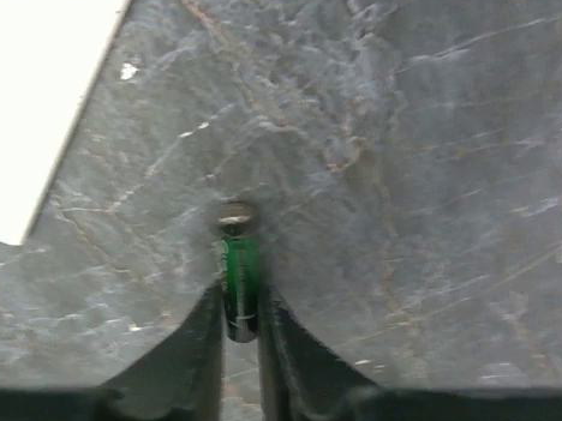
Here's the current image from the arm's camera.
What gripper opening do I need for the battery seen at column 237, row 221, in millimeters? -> 11
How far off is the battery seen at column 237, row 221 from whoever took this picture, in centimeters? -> 13.7
